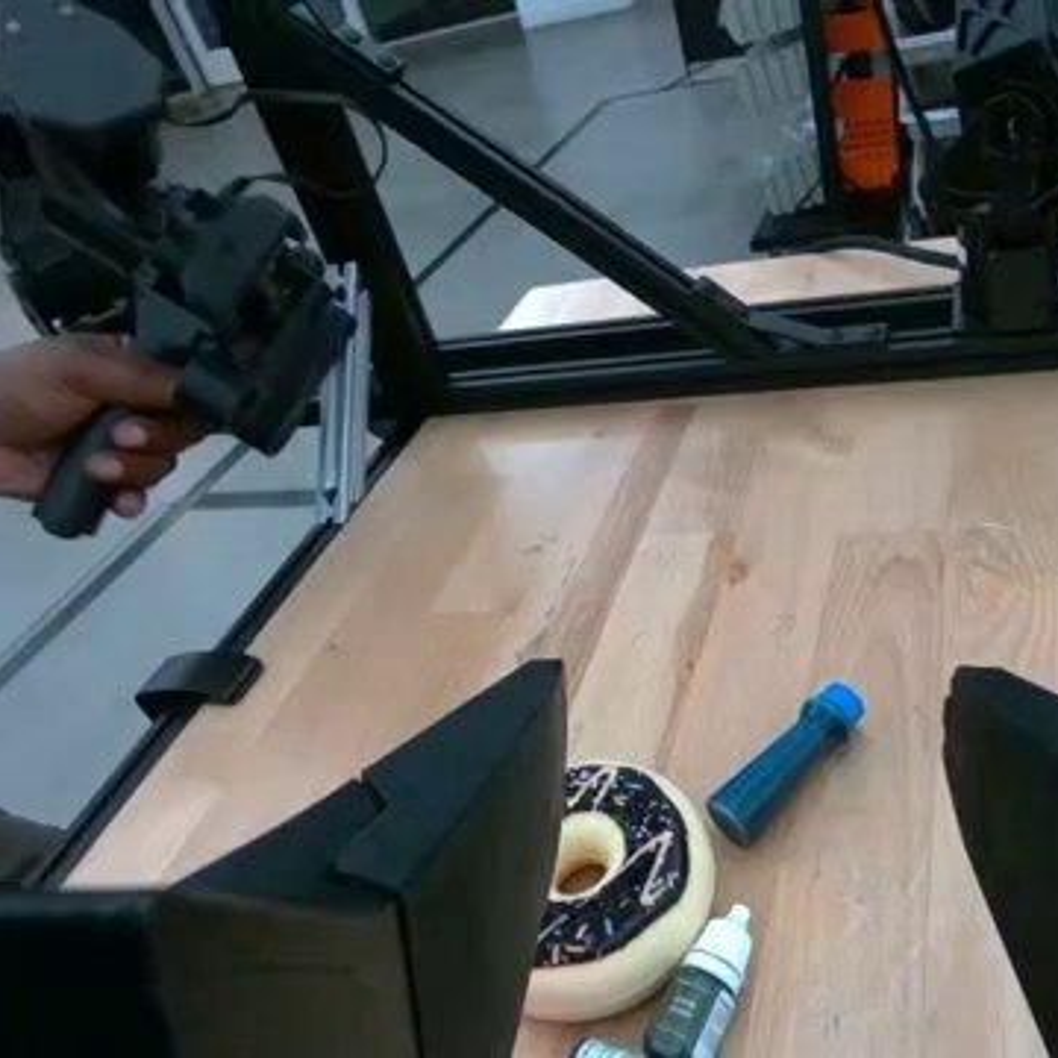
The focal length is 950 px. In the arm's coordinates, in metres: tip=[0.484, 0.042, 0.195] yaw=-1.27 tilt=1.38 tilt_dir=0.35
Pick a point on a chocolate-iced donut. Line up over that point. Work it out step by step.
Chocolate-iced donut: pixel (612, 853)
Going straight down, the gripper lands: below the image
Error right in the image ≈ -0.061 m
Error up in the image ≈ 0.109 m
Image right, in the arm's axes = (cos(yaw), sin(yaw)) = (cos(-1.27), sin(-1.27)) = (0.296, -0.955)
Image up, in the arm's axes = (-sin(yaw), cos(yaw)) = (0.955, 0.296)
Move = error right × image right + error up × image up = -0.061 × (0.296, -0.955) + 0.109 × (0.955, 0.296) = (0.086, 0.091) m
Goal = tip + move = (0.484, 0.042) + (0.086, 0.091) = (0.570, 0.133) m
Length of the move = √(0.086² + 0.091²) = 0.125 m
Lined up before the move (within 0.02 m)? 0.125 ≥ 0.02, so no
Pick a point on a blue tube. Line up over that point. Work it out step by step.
Blue tube: pixel (780, 759)
Going straight down, the gripper lands: below the image
Error right in the image ≈ -0.008 m
Error up in the image ≈ 0.144 m
Image right, in the arm's axes = (cos(yaw), sin(yaw)) = (cos(-1.27), sin(-1.27)) = (0.296, -0.955)
Image up, in the arm's axes = (-sin(yaw), cos(yaw)) = (0.955, 0.296)
Move = error right × image right + error up × image up = -0.008 × (0.296, -0.955) + 0.144 × (0.955, 0.296) = (0.135, 0.050) m
Goal = tip + move = (0.484, 0.042) + (0.135, 0.050) = (0.619, 0.092) m
Length of the move = √(0.135² + 0.050²) = 0.144 m
Lined up before the move (within 0.02 m)? 0.144 ≥ 0.02, so no
